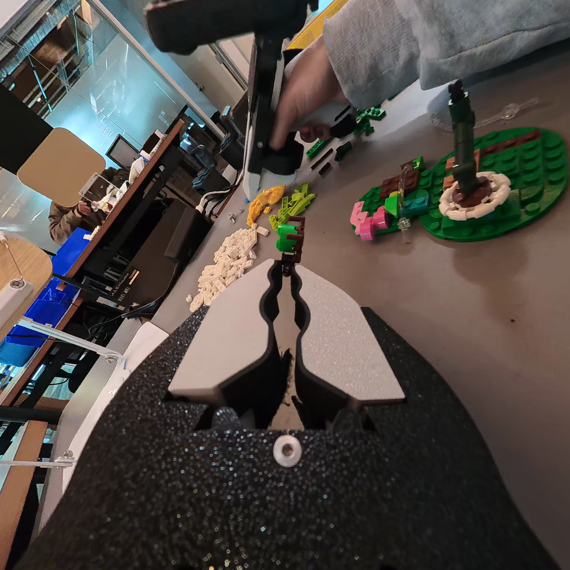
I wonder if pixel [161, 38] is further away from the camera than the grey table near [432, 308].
yes
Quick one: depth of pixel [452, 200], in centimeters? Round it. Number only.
13
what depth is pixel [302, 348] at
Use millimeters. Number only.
77
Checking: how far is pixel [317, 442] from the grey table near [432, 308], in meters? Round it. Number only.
0.10
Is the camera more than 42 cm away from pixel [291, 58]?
no
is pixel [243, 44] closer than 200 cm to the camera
no
